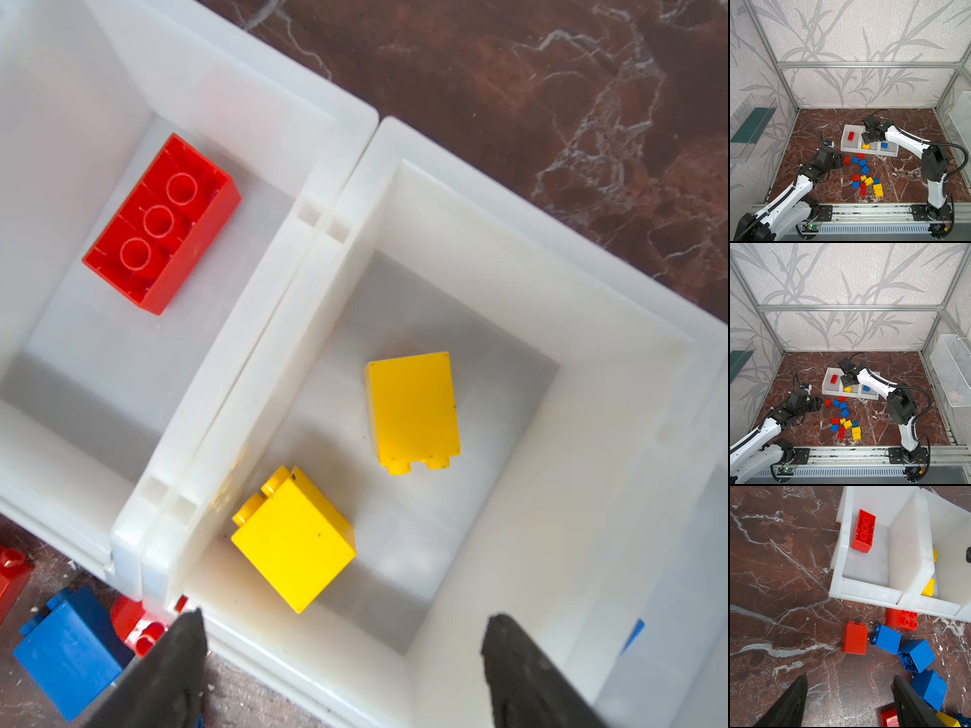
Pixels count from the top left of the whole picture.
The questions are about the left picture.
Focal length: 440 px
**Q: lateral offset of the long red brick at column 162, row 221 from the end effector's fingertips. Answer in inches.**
left by 2.9 in

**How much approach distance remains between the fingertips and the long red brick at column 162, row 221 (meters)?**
0.138 m

